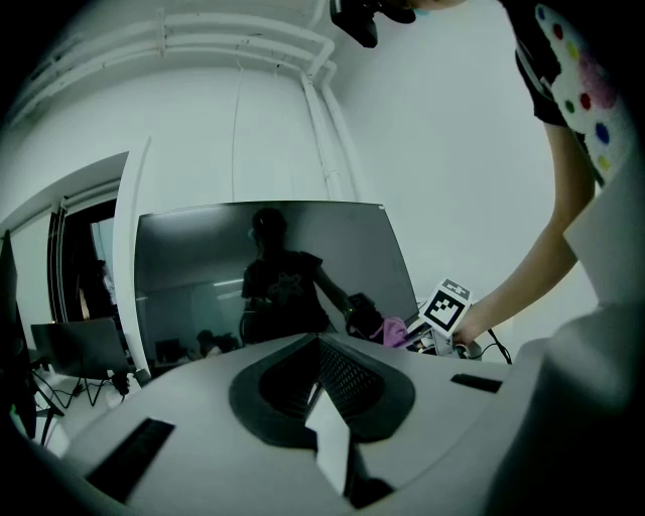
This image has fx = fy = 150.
the spot at 254,146-the screen at 263,271 closer to camera = The screen at 263,271
the spot at 321,367-the spot at 374,363 closer to camera = The spot at 374,363
the spot at 343,390-the spot at 457,218 closer to camera = The spot at 343,390
line length the spot at 254,146 to the screen at 263,271 = 0.810 m
depth reading for the spot at 311,167 = 0.839 m
true distance the spot at 305,159 to the spot at 311,167 = 0.064 m
